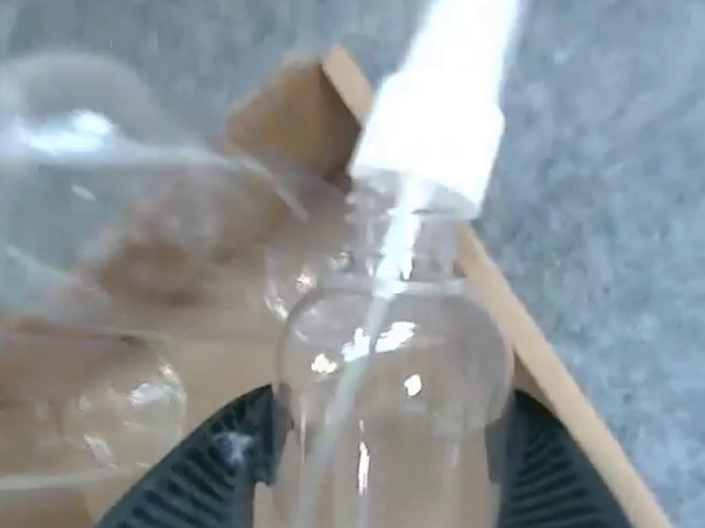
From the viewpoint of this photo, the spot at (141, 345) is 7.9 inches away.
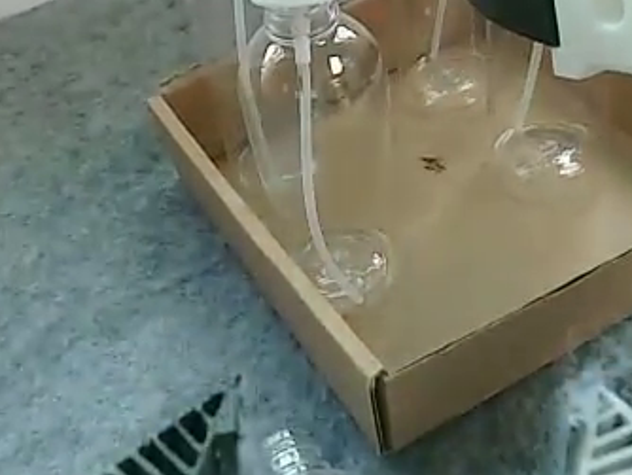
From the viewpoint of this photo, the box at (566, 301) is 9.5 inches away.
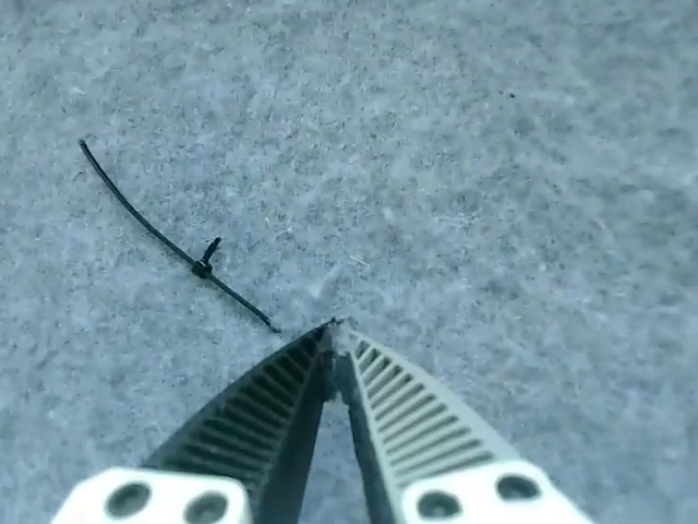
From the viewpoint of this photo, the spot at (412, 298) is 5.3 inches away.
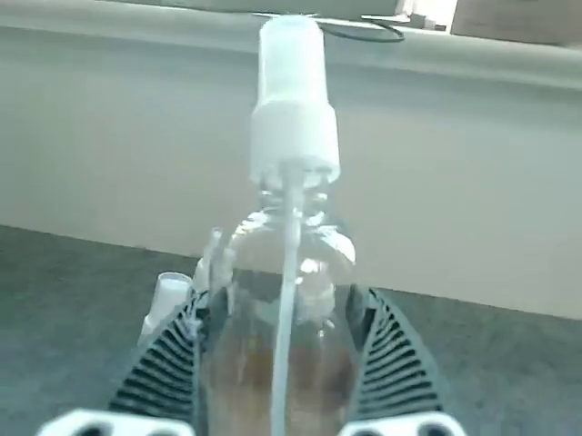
From the viewpoint of this photo, the spot at (105, 19) is 15.2 inches away.
